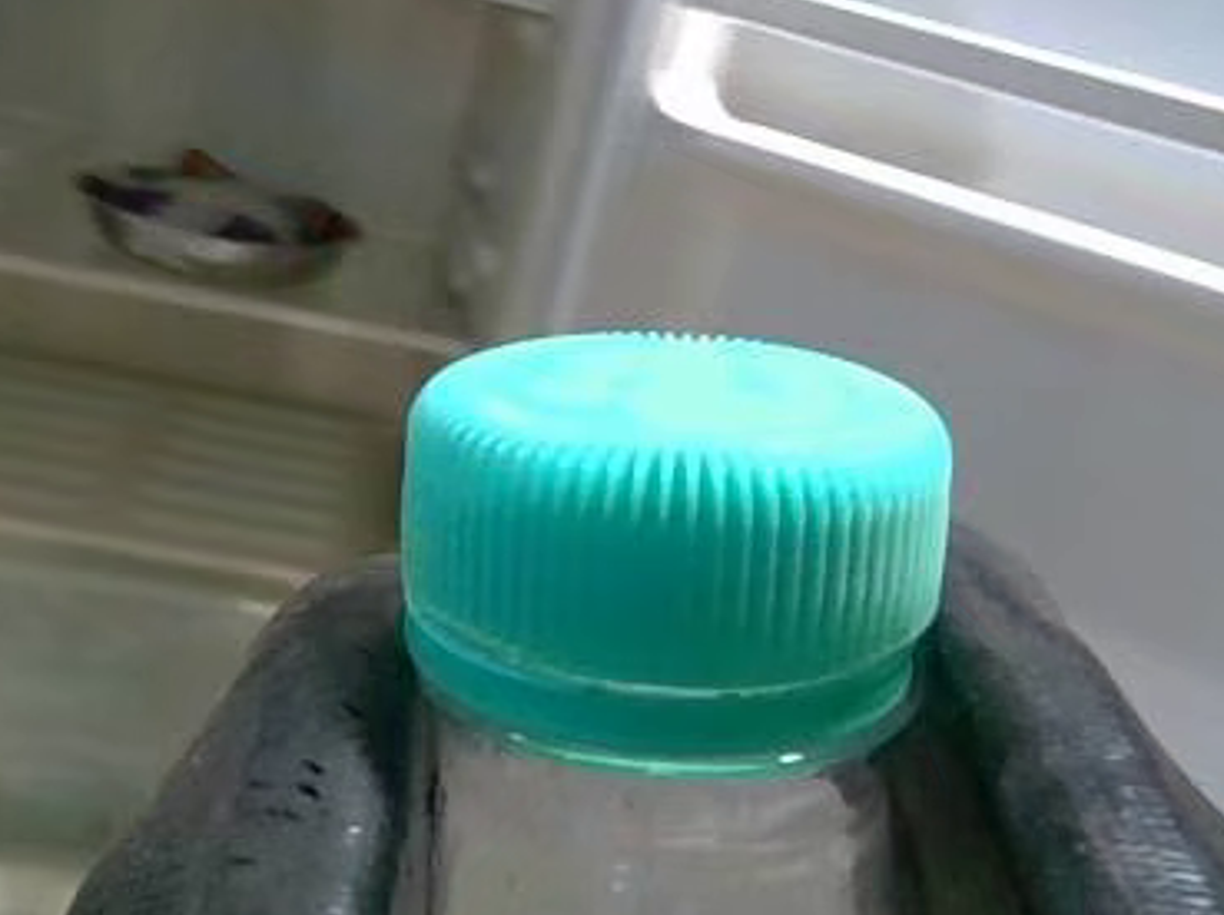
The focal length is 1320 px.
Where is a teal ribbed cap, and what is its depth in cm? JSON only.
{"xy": [678, 522], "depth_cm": 6.5}
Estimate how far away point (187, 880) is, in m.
0.060
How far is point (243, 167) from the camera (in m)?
0.922
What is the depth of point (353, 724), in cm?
6.9
